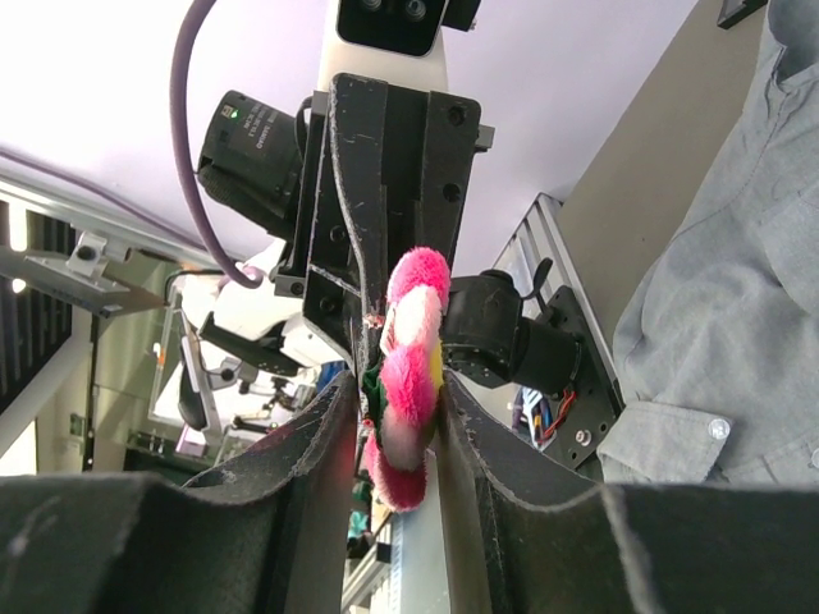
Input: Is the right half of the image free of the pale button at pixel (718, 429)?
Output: no
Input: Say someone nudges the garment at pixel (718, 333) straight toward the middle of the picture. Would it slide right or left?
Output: left
